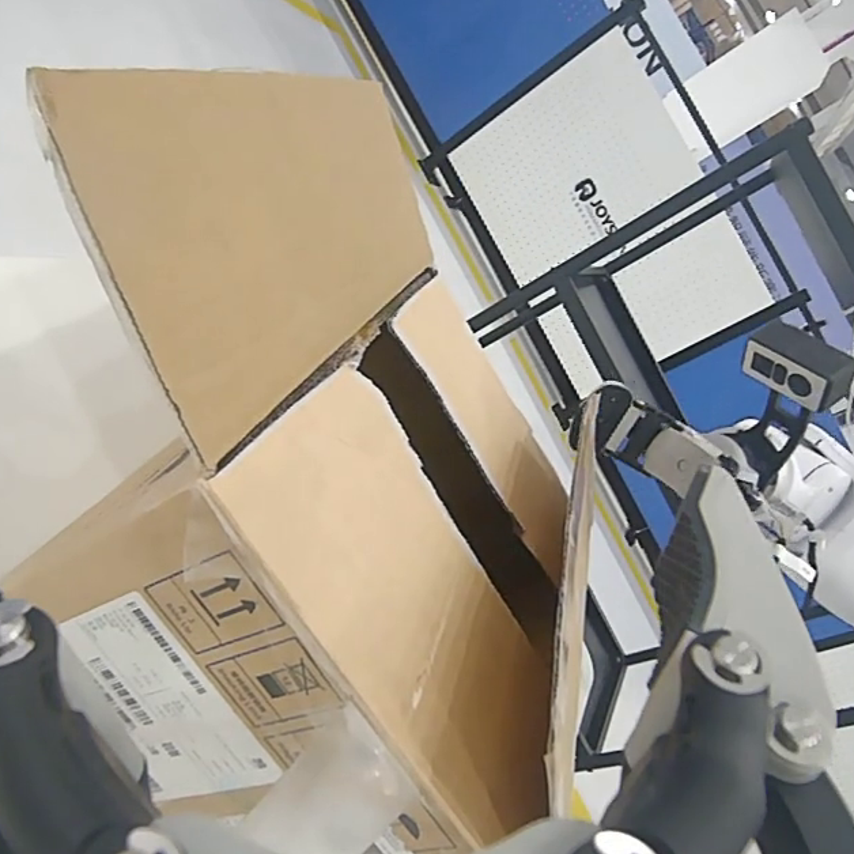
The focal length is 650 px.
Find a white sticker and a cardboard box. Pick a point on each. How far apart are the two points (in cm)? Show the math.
White sticker: pixel (196, 747), depth ≈ 26.1 cm
Cardboard box: pixel (354, 522), depth ≈ 24.4 cm
Offset in the image plane ≈ 11.3 cm
Depth offset = 26.1 − 24.4 = 1.7 cm
Total distance = √(offset in the image plane² + depth offset²) = √(11.3² + 1.7²) = 11.4 cm
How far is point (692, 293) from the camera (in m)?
2.864
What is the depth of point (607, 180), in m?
2.913
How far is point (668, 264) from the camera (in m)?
2.883
